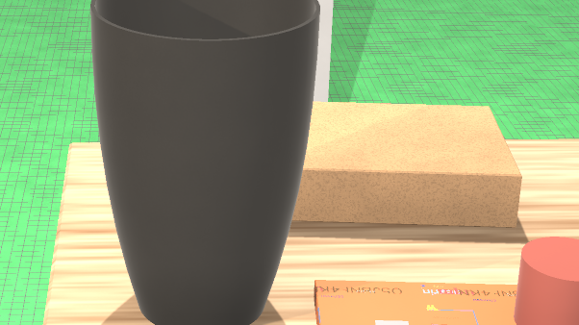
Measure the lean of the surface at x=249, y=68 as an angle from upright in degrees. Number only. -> 1
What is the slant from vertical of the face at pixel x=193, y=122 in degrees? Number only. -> 2
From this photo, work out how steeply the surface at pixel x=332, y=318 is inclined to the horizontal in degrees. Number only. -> 0
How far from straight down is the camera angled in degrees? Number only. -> 65
